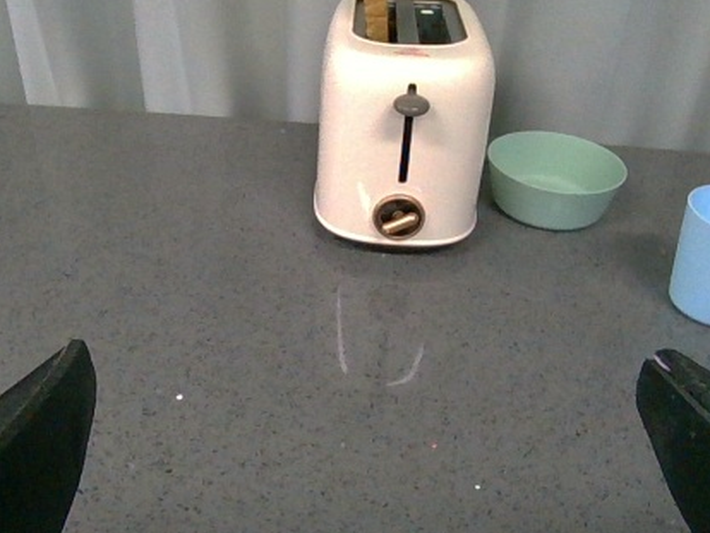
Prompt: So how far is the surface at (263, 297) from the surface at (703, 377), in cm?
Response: 42.9 centimeters

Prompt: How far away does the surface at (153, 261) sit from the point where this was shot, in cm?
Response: 53.8 centimeters

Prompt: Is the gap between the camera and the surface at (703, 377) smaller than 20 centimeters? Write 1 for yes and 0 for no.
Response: 1

